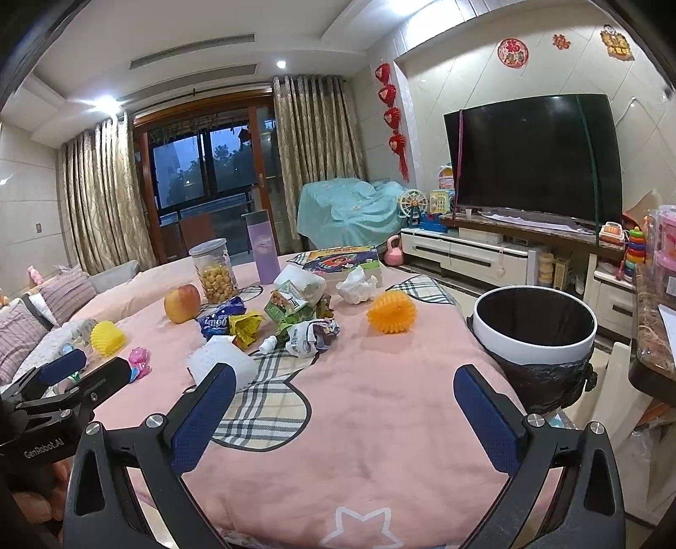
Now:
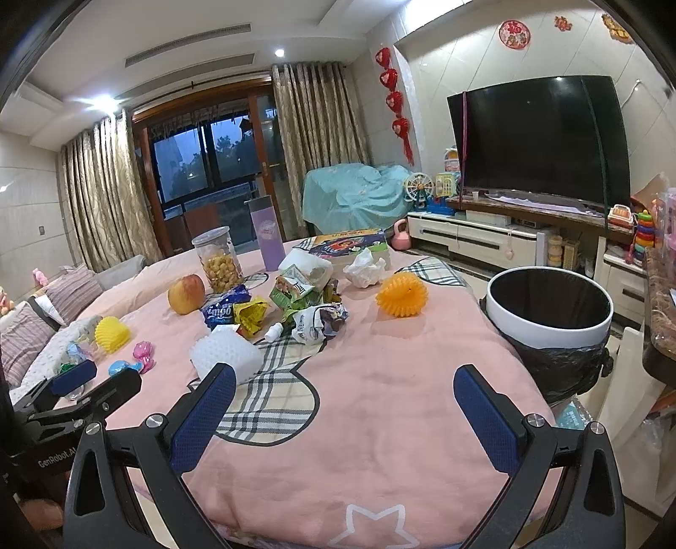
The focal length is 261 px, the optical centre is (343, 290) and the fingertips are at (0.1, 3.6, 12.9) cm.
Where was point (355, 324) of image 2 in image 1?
[346, 339]
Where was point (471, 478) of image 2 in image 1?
[455, 485]
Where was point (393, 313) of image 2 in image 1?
[382, 329]
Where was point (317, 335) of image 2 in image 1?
[310, 348]
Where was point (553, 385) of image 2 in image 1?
[535, 400]
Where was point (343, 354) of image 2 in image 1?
[334, 367]
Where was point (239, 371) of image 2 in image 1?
[238, 375]
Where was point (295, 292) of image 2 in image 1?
[289, 307]
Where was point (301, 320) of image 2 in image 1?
[295, 334]
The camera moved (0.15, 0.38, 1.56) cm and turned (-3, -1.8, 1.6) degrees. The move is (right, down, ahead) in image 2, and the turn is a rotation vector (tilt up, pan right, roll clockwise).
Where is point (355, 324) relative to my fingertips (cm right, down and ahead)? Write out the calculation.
Same point in image 1: (346, 339)
Lens distortion: small
With the camera's turn undone = (346, 339) rotated by (3, 1.8, -1.6) degrees = (355, 325)
Disparity in y = 325 - 324 = 1 px, too small to triangulate
Depth ≈ 36.7 cm
Right of the camera = (x - centre x) * depth / focal length = (355 - 343) * 36.7 / 261 = 1.7 cm
Down from the camera = (y - centre y) * depth / focal length = (324 - 290) * 36.7 / 261 = 4.8 cm
From the fingertips = (right, down, depth) - fingertips = (1.7, 4.8, 36.7) - (0.1, 3.6, 12.9) = (1.6, 1.2, 23.8) cm
Between the fingers? no
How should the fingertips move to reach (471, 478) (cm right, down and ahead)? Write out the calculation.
Same point in image 1: (455, 485)
Lens distortion: too large to triangulate
Depth ≈ 13.5 cm
Right of the camera ≈ 9.3 cm
Down from the camera ≈ 13.7 cm
From the fingertips = (right, down, depth) - fingertips = (9.3, 13.7, 13.5) - (0.1, 3.6, 12.9) = (9.2, 10.1, 0.6) cm
Between the fingers? no
